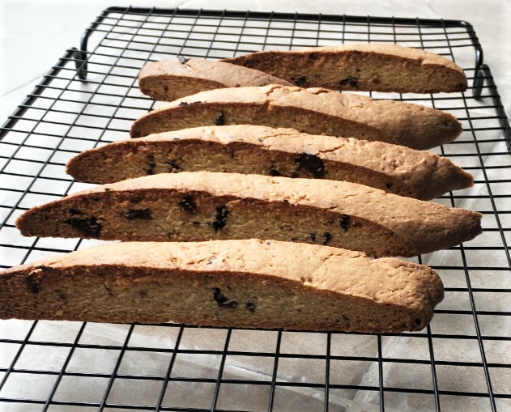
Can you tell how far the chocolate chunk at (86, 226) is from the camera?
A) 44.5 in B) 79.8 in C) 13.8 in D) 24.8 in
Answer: C) 13.8 in
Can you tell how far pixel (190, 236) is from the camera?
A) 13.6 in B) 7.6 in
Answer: A) 13.6 in
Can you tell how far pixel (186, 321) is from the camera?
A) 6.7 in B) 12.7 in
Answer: B) 12.7 in
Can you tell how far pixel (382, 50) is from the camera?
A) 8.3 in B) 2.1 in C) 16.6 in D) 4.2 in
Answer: C) 16.6 in
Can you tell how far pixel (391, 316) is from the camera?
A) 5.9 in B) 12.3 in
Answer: B) 12.3 in
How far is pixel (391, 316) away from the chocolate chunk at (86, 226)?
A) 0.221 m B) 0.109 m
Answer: B) 0.109 m
